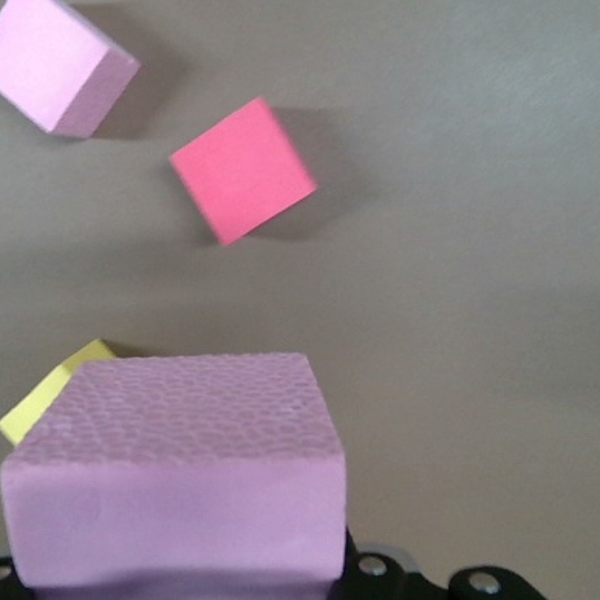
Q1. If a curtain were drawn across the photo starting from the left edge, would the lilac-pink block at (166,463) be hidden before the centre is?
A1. yes

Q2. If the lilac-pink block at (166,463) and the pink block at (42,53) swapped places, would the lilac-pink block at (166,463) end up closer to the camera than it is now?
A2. no

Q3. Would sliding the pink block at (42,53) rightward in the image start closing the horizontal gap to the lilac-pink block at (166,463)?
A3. yes

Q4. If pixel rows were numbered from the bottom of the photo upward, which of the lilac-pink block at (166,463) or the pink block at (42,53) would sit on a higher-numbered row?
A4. the pink block

